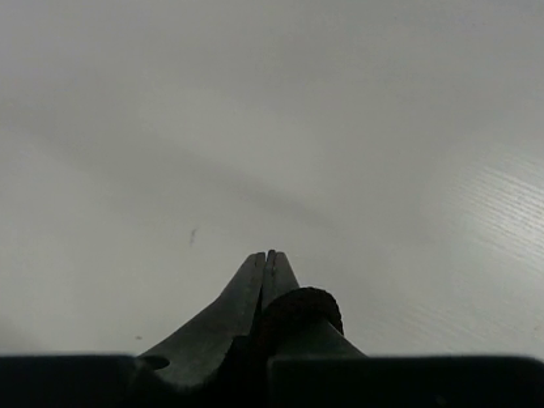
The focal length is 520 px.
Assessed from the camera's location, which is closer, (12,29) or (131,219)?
(131,219)

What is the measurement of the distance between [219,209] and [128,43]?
179 mm

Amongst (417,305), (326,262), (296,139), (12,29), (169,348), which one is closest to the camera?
(169,348)

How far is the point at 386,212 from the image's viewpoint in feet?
1.19

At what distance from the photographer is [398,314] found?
0.35m

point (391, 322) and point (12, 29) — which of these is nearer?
point (391, 322)

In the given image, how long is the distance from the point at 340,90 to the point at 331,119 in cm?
2.4

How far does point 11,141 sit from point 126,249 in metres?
0.16

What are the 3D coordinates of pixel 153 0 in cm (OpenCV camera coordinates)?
(-10.5, -18.1, 46.0)

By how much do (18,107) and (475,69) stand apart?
1.295 ft

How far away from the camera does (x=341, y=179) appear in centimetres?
37.7

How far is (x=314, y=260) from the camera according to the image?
370 mm

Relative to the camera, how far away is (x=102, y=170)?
0.44m

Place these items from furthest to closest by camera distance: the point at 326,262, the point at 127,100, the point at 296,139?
1. the point at 127,100
2. the point at 296,139
3. the point at 326,262

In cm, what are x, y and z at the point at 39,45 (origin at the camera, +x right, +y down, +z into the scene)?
(-21.8, -14.9, 48.6)

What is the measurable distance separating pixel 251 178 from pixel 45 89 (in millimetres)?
222

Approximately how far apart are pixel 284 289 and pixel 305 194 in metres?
0.27

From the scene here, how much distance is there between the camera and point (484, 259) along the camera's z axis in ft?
1.11

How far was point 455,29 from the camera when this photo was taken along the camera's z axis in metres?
0.38

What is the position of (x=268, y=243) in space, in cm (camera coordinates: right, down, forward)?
(-0.2, 2.9, 38.3)

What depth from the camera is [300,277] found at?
0.37 m

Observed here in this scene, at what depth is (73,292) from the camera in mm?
420
